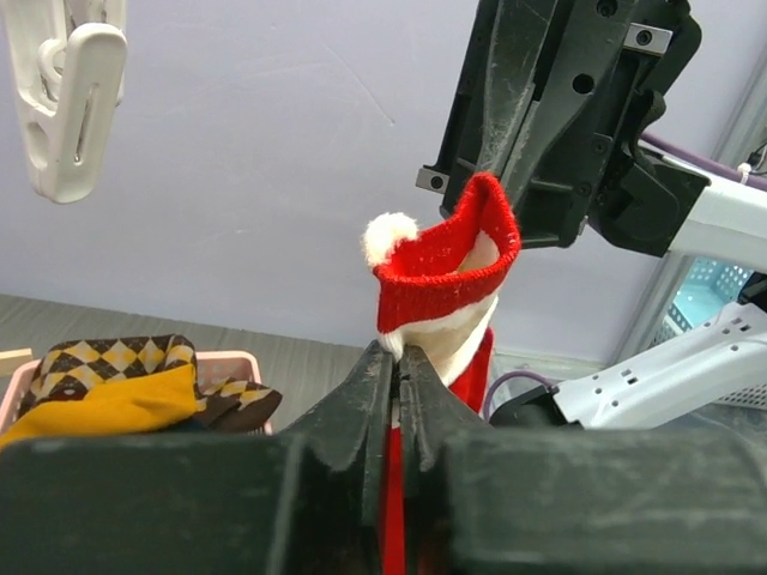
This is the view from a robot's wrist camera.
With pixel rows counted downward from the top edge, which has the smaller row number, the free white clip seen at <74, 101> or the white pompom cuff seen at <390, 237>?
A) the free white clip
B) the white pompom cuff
A

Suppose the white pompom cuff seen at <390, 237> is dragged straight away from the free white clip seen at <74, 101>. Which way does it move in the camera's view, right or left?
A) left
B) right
B

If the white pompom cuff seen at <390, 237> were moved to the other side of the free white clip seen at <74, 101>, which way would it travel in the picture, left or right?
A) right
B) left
B

